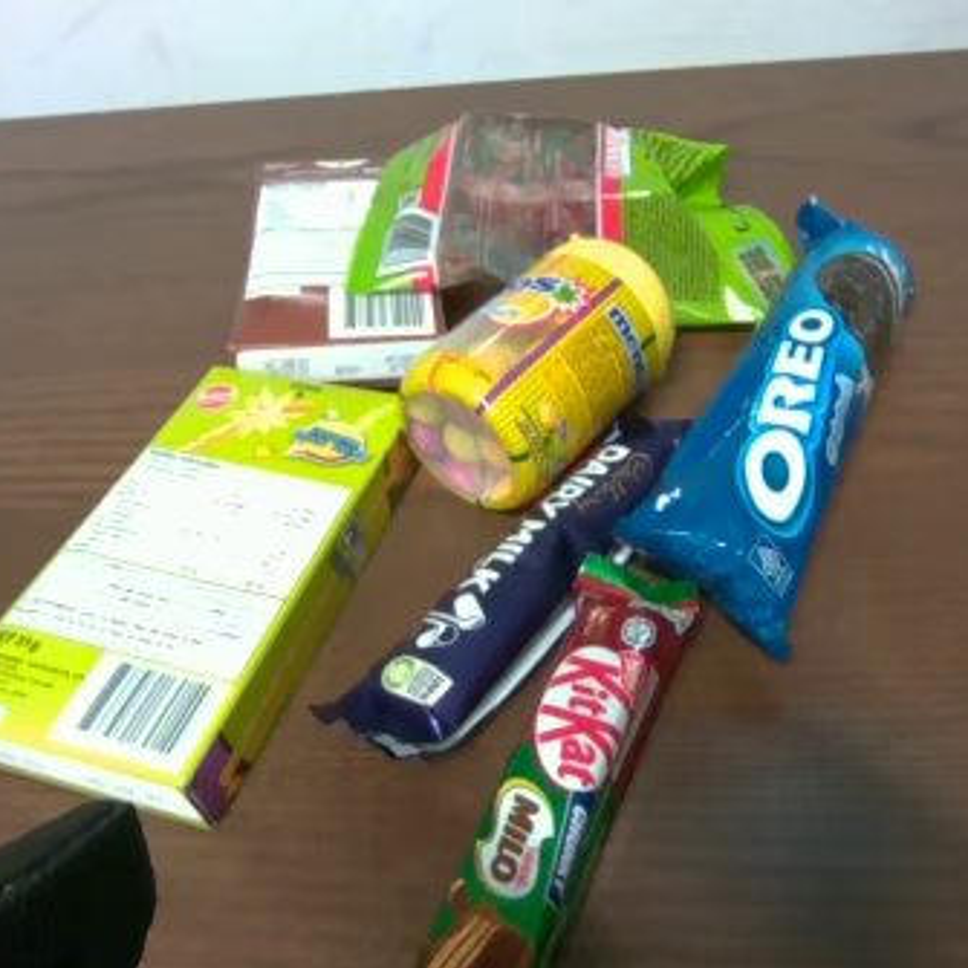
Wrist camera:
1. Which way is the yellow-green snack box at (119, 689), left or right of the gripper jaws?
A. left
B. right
A
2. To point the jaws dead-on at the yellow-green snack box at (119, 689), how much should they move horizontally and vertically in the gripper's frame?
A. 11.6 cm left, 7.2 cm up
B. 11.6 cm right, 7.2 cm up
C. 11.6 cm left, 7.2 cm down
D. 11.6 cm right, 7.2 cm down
C
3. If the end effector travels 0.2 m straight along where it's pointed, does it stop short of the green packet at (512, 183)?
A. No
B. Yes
B
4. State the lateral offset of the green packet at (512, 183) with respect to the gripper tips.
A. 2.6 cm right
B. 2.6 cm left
B
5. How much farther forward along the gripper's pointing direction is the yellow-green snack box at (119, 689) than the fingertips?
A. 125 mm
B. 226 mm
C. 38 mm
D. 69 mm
A
